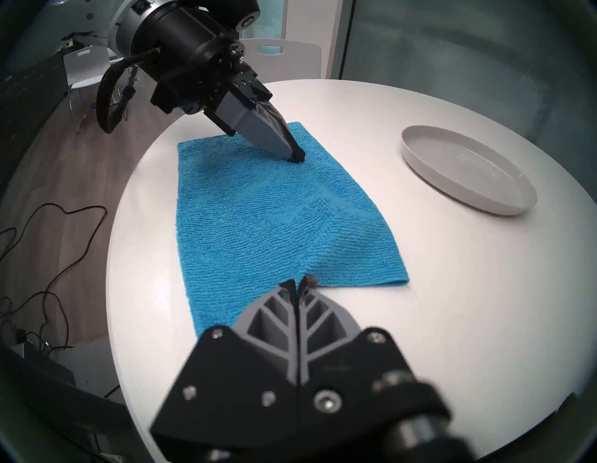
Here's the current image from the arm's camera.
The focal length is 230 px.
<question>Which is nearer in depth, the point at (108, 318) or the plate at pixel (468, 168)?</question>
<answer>The point at (108, 318)</answer>
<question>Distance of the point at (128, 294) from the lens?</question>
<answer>11.8 cm</answer>
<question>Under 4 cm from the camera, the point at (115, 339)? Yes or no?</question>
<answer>No</answer>
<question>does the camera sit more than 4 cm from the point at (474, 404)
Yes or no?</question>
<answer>Yes</answer>
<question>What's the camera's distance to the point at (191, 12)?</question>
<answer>13.9 cm</answer>
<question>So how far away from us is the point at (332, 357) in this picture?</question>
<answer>6.3 cm</answer>
